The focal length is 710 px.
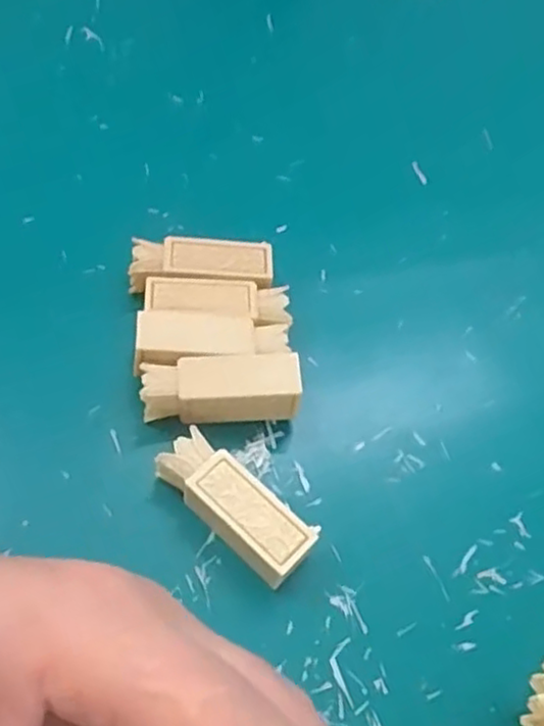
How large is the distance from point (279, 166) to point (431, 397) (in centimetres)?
14.9

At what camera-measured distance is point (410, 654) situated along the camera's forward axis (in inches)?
9.67

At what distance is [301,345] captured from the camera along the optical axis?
1.020ft

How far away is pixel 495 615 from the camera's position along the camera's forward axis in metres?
0.26

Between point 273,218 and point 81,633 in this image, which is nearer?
point 81,633

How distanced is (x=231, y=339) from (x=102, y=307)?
1.250ft

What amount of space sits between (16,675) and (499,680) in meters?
0.19

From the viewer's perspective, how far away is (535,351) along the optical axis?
33.2 centimetres

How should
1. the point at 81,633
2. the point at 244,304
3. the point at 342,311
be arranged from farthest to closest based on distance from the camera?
the point at 342,311 → the point at 244,304 → the point at 81,633

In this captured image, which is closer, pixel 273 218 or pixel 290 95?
pixel 273 218

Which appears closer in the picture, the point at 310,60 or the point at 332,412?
the point at 332,412

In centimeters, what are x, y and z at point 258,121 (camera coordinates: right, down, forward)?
(-0.8, -13.2, 39.5)

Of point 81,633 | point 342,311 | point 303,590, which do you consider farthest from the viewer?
point 342,311

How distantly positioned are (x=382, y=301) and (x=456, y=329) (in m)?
0.04

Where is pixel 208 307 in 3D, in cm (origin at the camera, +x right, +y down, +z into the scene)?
(-2.6, -2.3, 29.4)

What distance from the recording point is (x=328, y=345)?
1.045ft

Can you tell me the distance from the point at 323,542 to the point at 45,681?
0.533 ft

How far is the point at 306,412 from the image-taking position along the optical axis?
0.29 meters

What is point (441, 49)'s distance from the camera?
0.44 metres

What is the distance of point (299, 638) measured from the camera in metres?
0.24

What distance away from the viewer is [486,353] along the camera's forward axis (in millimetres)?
328

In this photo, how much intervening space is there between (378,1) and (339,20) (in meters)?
0.03

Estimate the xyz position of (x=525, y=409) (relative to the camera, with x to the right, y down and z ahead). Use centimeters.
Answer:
(10.8, 2.0, 31.3)
